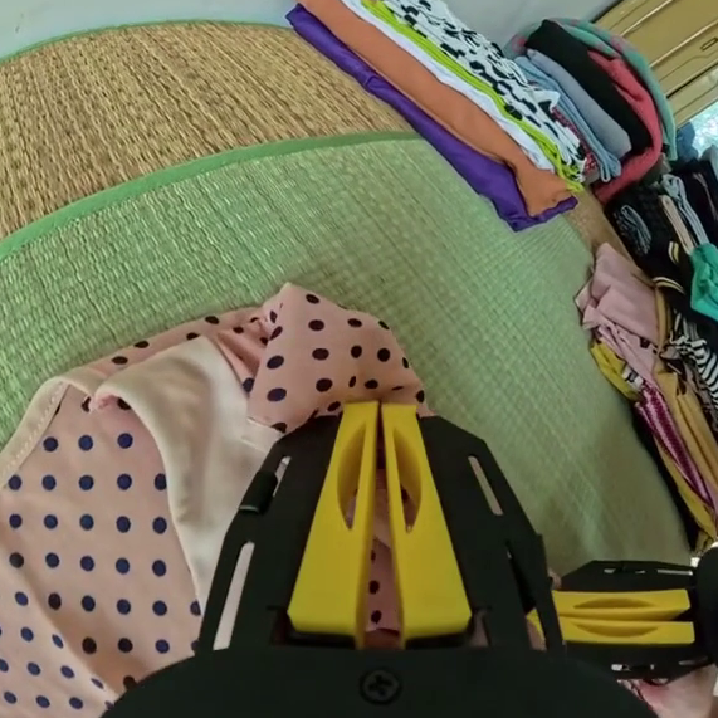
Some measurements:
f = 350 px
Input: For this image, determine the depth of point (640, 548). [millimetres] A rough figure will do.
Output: 356
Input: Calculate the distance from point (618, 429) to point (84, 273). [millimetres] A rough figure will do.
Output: 632
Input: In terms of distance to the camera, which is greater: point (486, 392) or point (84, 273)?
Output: point (486, 392)
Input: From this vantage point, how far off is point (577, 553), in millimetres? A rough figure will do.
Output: 296
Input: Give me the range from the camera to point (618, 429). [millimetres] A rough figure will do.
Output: 433
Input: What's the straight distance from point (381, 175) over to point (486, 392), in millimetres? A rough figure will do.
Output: 268
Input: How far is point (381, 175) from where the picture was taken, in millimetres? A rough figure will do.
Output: 384
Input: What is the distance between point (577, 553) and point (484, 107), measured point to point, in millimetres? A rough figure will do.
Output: 565
